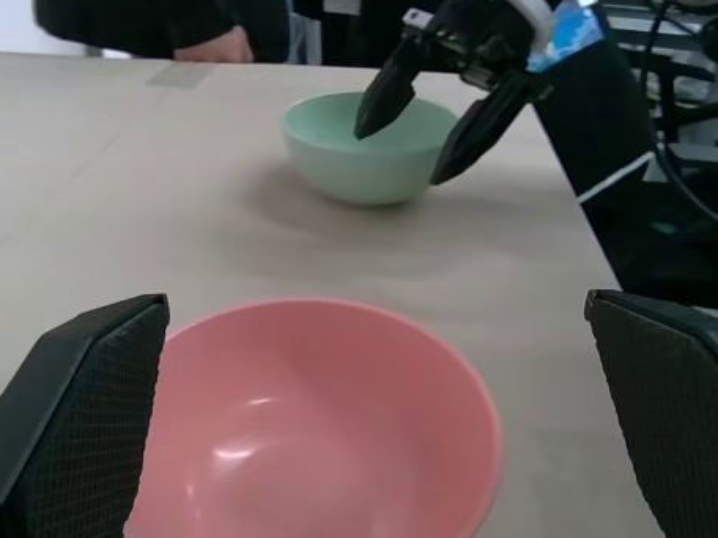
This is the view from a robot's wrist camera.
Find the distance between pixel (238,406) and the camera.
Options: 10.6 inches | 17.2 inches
10.6 inches
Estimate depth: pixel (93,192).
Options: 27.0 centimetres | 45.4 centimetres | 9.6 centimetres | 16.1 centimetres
45.4 centimetres
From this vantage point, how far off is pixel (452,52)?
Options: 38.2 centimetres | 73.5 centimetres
38.2 centimetres
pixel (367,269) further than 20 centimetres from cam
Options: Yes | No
Yes
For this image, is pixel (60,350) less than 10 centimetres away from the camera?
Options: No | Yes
Yes
